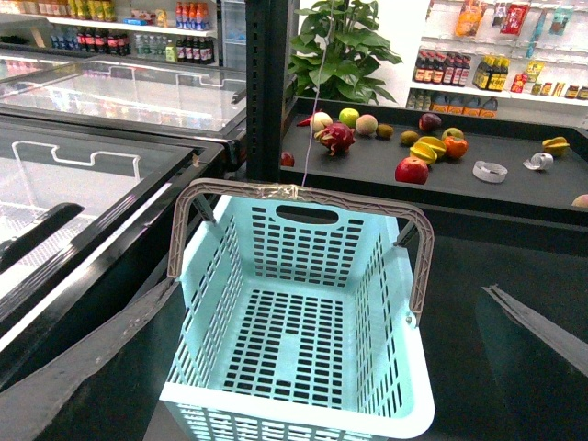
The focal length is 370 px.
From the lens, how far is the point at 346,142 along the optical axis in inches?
50.37

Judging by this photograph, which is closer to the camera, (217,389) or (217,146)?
(217,389)

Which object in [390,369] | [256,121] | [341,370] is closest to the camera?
[390,369]

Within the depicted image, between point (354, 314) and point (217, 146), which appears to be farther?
point (217, 146)

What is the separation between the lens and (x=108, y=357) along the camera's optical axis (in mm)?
68

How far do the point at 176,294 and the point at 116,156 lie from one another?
92.4 cm

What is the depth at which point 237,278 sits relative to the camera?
671mm

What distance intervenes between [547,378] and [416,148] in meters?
1.312

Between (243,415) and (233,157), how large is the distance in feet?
2.376

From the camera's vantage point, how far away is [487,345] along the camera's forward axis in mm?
95

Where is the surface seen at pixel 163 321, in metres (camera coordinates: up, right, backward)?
(-0.023, -0.031, -0.087)

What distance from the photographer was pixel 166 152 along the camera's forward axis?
0.884 metres

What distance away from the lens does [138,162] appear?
0.900 meters

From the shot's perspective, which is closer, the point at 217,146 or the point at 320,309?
the point at 320,309

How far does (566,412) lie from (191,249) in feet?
1.440

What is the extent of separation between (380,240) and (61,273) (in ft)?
1.560

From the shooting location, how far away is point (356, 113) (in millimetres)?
1505

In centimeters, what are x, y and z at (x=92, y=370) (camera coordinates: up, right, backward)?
(-2.6, -3.6, -6.5)

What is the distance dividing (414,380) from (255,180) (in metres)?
0.690

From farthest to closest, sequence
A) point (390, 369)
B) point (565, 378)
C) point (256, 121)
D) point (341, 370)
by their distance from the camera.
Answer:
1. point (256, 121)
2. point (341, 370)
3. point (390, 369)
4. point (565, 378)

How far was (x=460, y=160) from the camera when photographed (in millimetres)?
1347

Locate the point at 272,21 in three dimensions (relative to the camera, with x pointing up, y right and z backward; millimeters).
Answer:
(422, -44, -754)

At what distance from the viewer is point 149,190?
0.709 m
